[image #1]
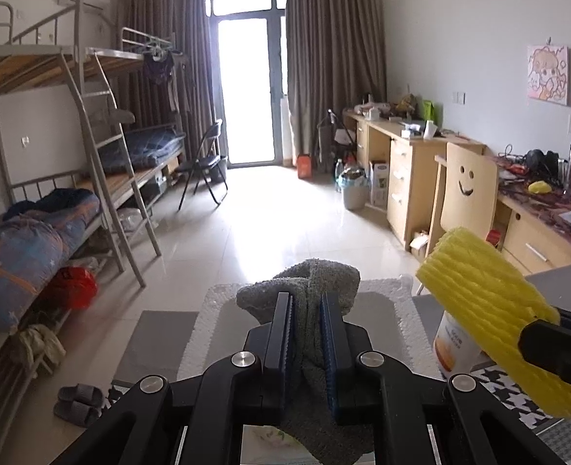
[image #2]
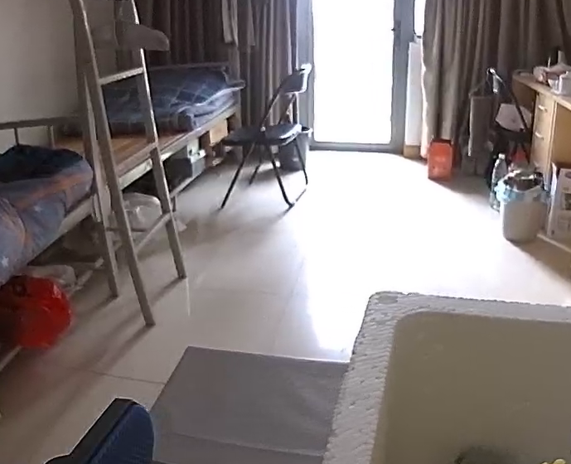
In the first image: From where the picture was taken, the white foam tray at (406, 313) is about 0.21 m away.
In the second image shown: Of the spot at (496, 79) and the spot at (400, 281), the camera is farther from the spot at (496, 79).
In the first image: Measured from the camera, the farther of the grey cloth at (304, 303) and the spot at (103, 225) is the spot at (103, 225).
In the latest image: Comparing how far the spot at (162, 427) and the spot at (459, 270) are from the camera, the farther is the spot at (459, 270).
